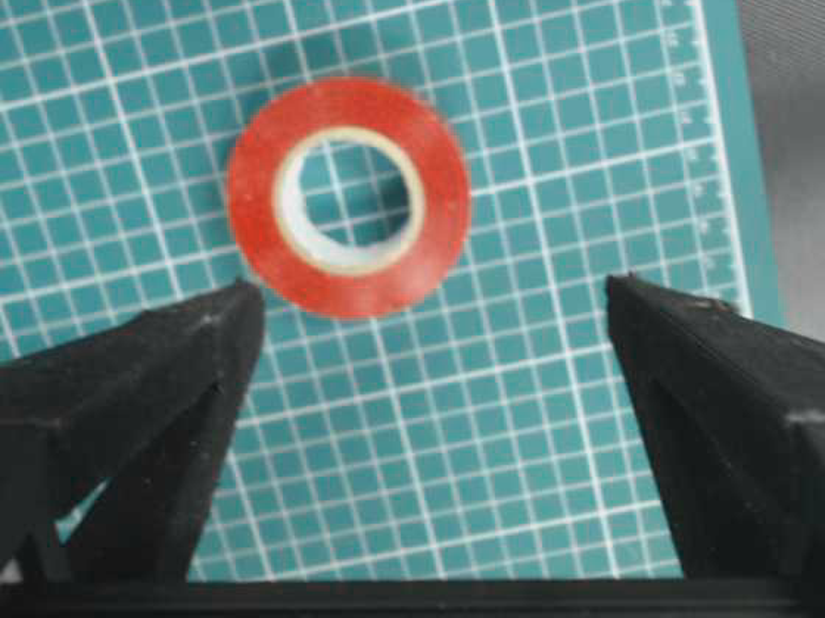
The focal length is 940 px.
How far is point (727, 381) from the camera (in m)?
0.101
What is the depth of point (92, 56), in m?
0.256
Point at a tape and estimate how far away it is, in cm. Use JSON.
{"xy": [332, 278], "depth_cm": 25.2}
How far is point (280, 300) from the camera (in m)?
0.271
